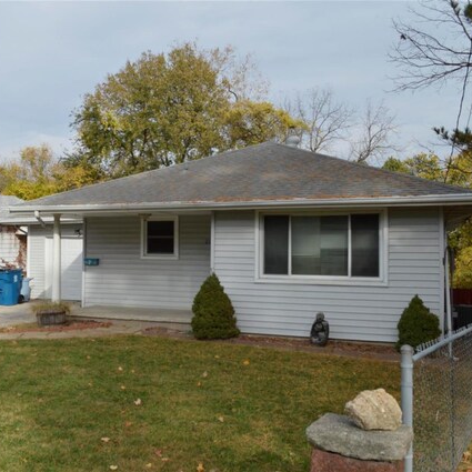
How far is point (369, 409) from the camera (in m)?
2.590
